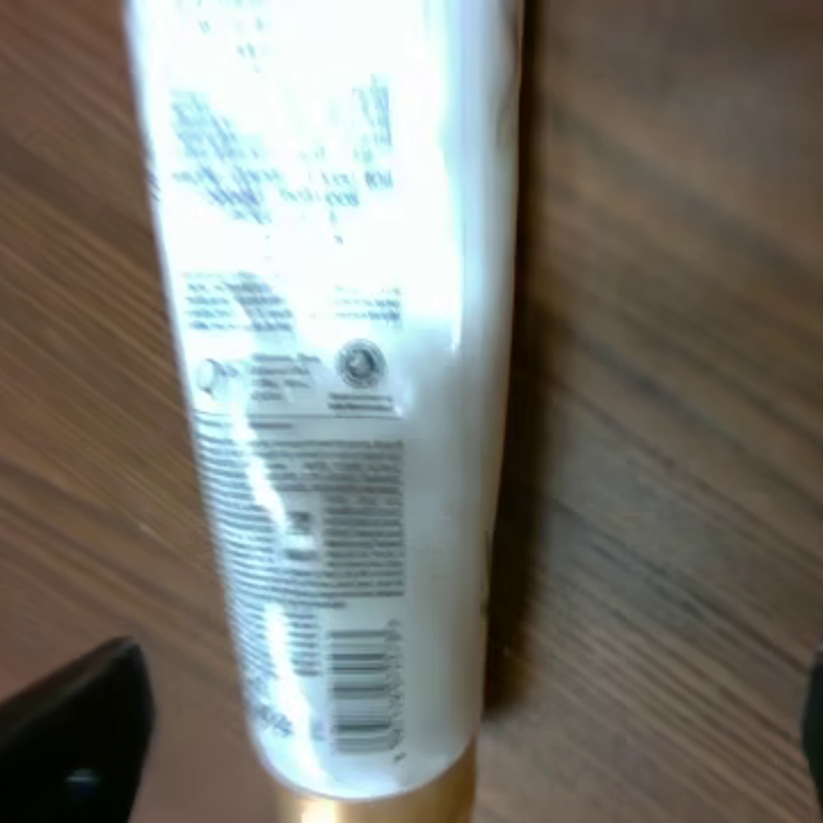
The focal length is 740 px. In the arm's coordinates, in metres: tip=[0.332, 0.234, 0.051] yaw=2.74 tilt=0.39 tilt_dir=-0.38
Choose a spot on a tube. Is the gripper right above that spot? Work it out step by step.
Tube: pixel (330, 104)
Going straight down, the gripper lands at: (590, 467)
Gap right in the picture ≈ -0.037 m
Gap up in the picture ≈ 0.067 m
Picture right, in the arm's axes = (cos(yaw), sin(yaw)) = (cos(2.74), sin(2.74)) = (-0.920, 0.391)
Picture up, in the arm's axes = (-sin(yaw), cos(yaw)) = (-0.391, -0.920)
Move = gap right · picture right + gap up · picture up = -0.037 · (-0.920, 0.391) + 0.067 · (-0.391, -0.920) = (0.008, -0.076) m
Target = tip + move = (0.332, 0.234) + (0.008, -0.076) = (0.340, 0.158) m
Length of the move = √(0.008² + (-0.076)²) = 0.076 m
Lined up (within 0.02 m)? 0.076 ≥ 0.02, so no
